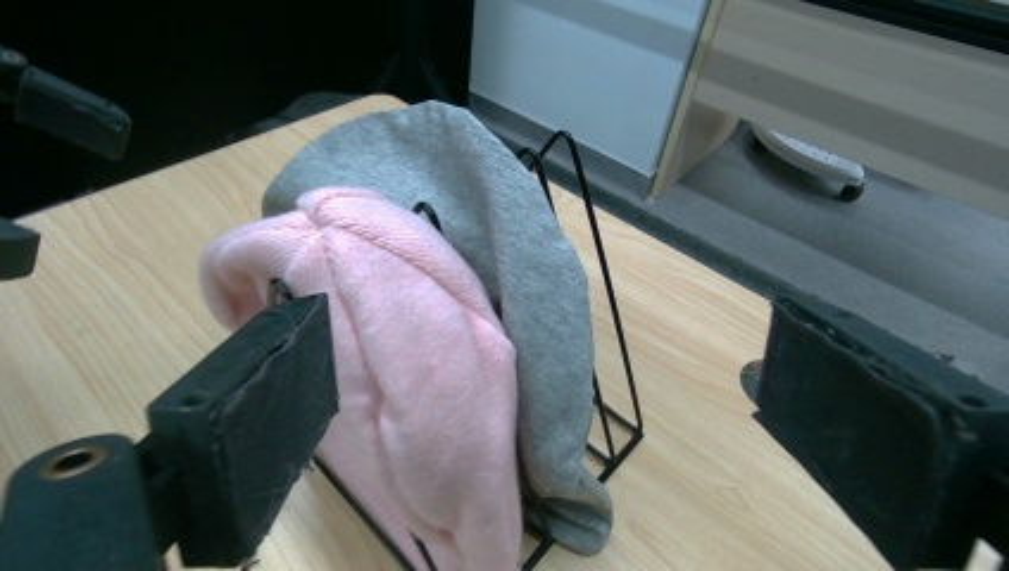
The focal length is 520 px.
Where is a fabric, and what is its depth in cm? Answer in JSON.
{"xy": [417, 443], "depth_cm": 17.2}
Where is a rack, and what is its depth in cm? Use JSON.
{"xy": [622, 424], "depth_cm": 34.2}
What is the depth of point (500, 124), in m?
1.757
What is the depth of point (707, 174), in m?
1.665
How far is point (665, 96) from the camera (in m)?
1.357
